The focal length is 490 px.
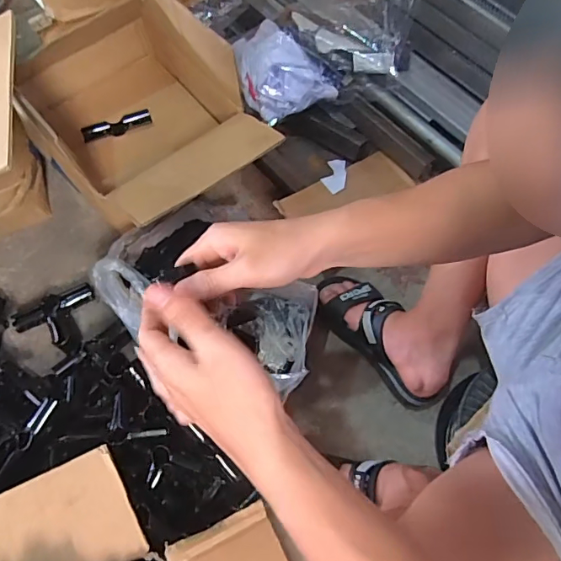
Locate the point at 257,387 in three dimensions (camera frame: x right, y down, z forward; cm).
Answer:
(-1.5, 6.8, 30.9)

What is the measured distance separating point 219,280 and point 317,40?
0.68 m

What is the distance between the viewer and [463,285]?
67.6 cm

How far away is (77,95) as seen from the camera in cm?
94.0

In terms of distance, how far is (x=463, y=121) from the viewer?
93.1 centimetres

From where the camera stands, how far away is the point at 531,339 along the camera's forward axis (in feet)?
1.89

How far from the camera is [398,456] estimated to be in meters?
0.74

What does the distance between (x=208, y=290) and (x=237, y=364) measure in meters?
0.09

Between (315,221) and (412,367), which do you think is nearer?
(315,221)

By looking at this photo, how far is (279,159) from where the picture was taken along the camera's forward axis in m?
0.94

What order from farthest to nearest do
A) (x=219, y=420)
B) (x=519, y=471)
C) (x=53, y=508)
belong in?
(x=53, y=508) → (x=519, y=471) → (x=219, y=420)

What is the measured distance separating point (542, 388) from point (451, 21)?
831mm

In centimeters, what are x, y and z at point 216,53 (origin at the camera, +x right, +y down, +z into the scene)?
(-9.8, -35.1, 75.6)

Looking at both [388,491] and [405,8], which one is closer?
[388,491]

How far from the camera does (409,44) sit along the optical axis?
0.94 metres

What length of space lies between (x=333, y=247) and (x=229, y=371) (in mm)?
148

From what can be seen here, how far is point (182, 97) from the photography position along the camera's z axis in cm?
93.2

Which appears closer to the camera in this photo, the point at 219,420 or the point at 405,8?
the point at 219,420

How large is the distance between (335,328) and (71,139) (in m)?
0.59

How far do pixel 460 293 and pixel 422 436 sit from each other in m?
0.24

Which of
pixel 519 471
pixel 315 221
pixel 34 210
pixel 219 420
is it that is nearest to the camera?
pixel 219 420

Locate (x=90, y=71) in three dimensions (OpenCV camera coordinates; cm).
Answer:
(-36.0, -39.7, 92.8)

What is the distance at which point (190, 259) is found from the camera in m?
0.41
